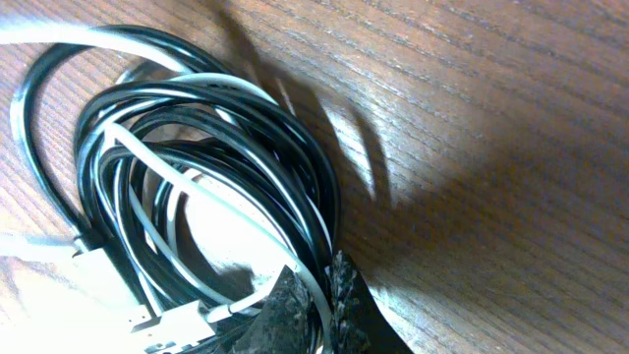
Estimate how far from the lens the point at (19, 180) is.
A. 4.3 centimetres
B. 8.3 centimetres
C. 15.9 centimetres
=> C.
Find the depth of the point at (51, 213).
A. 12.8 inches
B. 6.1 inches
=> B.
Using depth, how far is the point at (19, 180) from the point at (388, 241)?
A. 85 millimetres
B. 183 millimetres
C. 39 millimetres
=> B.
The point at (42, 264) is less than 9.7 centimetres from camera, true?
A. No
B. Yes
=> A.
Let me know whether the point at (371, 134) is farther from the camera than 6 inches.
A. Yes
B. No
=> B.
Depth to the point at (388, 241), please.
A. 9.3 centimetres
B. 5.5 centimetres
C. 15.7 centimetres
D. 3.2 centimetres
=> A.
